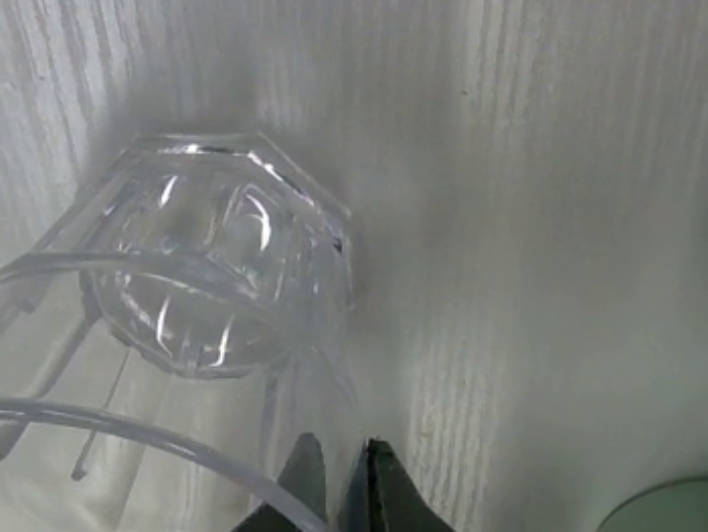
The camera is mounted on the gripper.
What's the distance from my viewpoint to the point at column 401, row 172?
0.171 m.

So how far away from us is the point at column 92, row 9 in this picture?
0.154 m.

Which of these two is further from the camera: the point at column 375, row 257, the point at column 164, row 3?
The point at column 375, row 257.

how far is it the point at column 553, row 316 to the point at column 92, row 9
0.120 m.

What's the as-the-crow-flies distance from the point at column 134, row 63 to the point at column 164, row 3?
0.014 m.

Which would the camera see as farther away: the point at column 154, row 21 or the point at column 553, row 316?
The point at column 553, row 316.

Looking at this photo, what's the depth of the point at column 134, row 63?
0.160 m.

